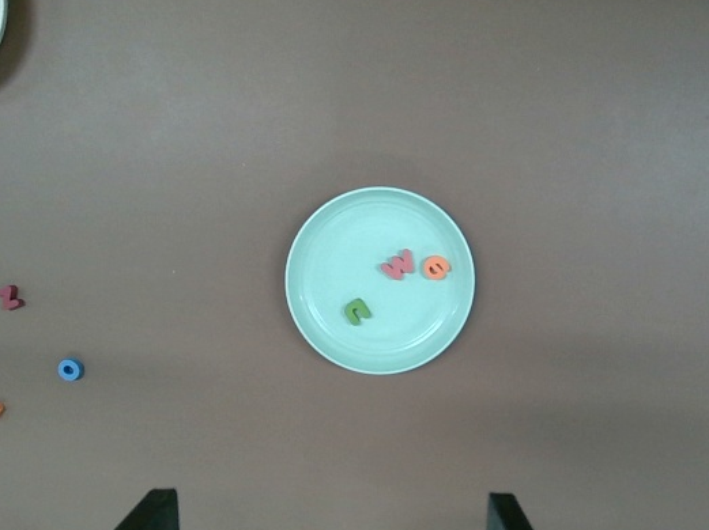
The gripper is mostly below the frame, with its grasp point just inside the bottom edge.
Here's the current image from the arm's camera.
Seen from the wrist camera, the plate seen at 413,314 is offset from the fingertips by 5.9 centimetres right.
